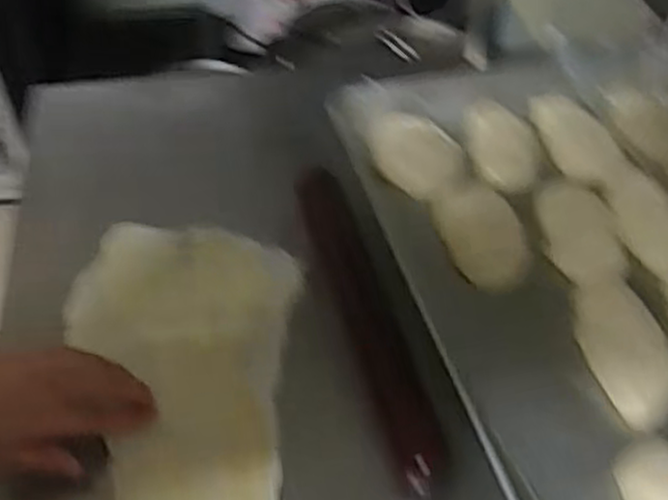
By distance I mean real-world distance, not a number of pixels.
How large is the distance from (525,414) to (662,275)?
7.53 inches

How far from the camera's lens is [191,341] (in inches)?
24.66

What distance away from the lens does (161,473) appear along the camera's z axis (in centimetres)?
54.5

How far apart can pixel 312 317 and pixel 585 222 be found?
0.282 meters

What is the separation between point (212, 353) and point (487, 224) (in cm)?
27.4

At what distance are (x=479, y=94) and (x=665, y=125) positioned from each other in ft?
0.643

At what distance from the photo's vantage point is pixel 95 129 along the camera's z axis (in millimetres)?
922

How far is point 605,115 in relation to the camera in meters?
0.795

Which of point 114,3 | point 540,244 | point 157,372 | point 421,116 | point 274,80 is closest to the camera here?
point 157,372

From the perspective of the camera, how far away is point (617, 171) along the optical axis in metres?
0.741

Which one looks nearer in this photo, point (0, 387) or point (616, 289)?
point (0, 387)

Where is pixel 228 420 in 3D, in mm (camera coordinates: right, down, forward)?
(-82, 132, 581)

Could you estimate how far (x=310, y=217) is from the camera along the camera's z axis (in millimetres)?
688

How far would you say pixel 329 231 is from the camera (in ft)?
2.232

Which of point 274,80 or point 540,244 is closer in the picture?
point 540,244

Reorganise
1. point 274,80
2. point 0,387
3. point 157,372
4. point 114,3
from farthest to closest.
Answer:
point 114,3
point 274,80
point 157,372
point 0,387

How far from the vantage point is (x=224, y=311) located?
0.642m

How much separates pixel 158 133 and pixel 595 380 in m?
0.596

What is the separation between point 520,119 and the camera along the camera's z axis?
2.617ft

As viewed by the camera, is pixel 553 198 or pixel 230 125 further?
pixel 230 125

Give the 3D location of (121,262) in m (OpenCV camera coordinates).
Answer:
(-0.190, 0.011, 0.674)

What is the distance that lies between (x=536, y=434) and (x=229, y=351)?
0.257 meters

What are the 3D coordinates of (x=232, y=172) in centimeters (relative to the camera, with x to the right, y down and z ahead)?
(-13.2, -10.1, 97.2)
